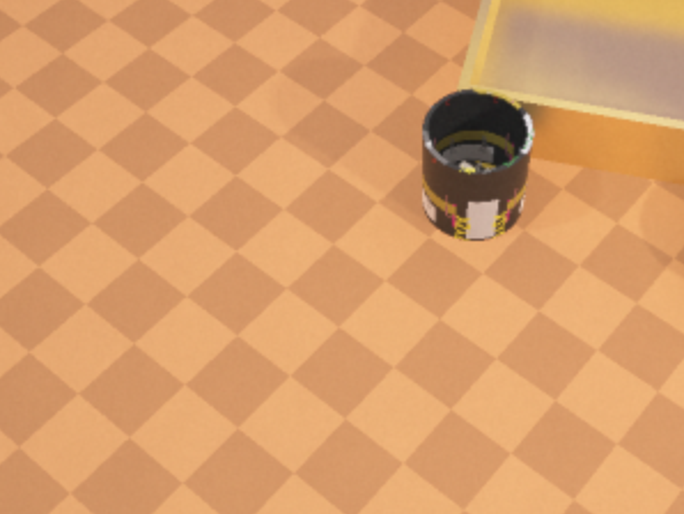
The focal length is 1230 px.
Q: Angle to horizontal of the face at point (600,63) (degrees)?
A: 0
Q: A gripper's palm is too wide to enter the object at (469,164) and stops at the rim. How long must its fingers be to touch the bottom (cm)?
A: 7
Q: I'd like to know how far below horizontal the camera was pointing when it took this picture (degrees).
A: 56
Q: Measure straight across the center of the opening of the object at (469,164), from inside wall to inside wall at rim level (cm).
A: 6
